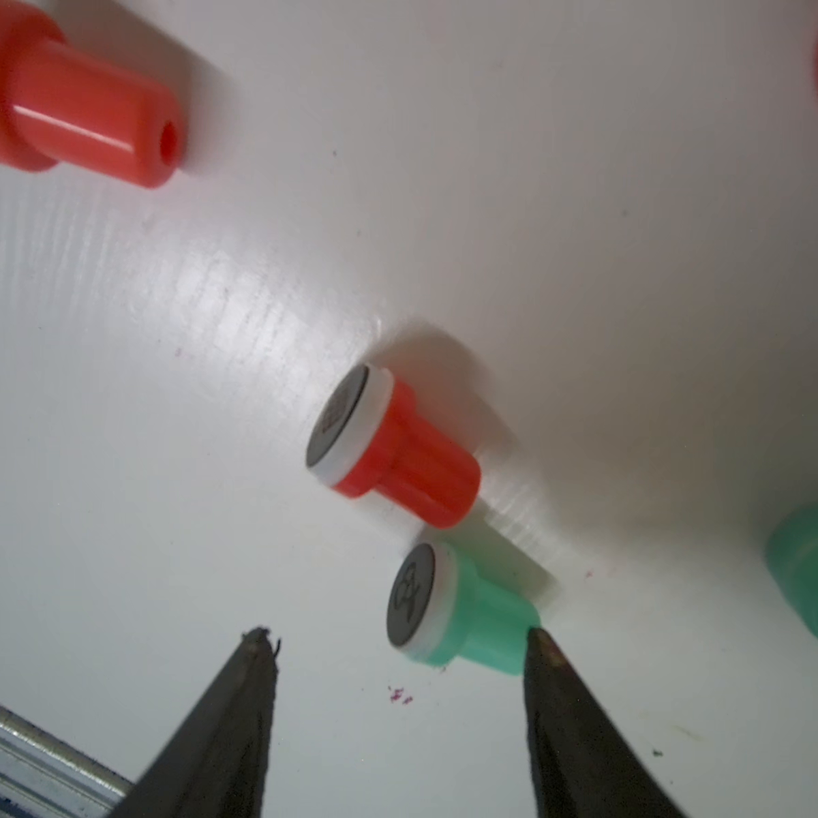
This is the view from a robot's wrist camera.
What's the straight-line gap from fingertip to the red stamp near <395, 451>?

4.1 centimetres

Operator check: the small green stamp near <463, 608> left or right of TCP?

right

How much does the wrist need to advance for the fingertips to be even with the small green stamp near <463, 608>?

1.2 centimetres

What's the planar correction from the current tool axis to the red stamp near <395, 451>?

0.1 centimetres to the left / 3.7 centimetres up

